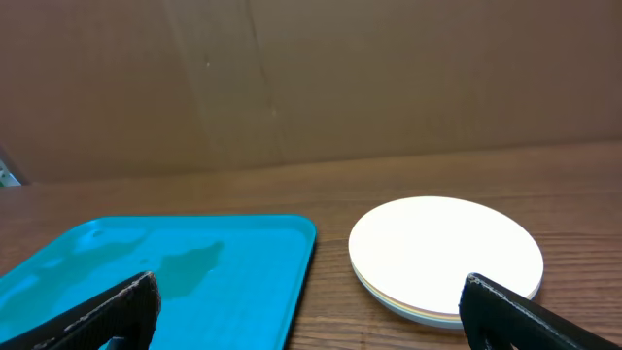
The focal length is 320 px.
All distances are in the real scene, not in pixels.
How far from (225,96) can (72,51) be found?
0.326 m

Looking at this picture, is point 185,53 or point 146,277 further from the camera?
point 185,53

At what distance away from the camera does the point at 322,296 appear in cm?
32.7

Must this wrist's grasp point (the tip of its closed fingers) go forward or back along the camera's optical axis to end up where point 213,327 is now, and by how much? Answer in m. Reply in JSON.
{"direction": "forward", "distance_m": 0.215}

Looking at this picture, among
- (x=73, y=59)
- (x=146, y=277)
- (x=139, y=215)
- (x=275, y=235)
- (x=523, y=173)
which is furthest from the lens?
(x=73, y=59)

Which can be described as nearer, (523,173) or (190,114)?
(523,173)

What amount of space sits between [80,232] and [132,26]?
37.5cm

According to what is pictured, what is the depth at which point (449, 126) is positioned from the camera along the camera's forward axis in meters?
0.569

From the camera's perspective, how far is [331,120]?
0.600 m

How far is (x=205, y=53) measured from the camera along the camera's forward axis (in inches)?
22.58

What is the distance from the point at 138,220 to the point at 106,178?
0.353 meters

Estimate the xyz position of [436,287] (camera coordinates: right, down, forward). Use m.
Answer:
(0.123, 0.109, 0.300)

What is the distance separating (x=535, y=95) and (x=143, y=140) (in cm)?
76.6

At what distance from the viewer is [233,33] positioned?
0.549m

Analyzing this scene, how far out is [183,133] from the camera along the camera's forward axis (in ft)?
2.187

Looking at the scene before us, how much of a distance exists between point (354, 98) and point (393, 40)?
11.5cm

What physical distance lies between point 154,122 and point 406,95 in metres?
0.513

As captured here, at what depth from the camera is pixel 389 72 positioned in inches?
21.26

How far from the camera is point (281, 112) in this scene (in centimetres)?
60.8

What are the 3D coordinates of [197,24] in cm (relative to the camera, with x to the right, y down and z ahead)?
(-19.4, -26.2, 55.1)

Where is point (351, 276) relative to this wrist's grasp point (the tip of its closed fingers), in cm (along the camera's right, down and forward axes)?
(4.7, 7.7, 25.0)

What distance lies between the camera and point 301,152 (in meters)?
0.643

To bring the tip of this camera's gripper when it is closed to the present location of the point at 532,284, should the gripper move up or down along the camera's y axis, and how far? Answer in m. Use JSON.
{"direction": "down", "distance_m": 0.060}

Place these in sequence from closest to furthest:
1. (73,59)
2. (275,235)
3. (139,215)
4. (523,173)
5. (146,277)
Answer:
(146,277)
(275,235)
(523,173)
(139,215)
(73,59)

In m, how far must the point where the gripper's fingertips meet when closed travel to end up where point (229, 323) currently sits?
0.255

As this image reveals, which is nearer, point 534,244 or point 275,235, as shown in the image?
point 534,244

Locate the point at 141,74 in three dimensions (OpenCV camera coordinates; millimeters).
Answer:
(-328, -196, 616)
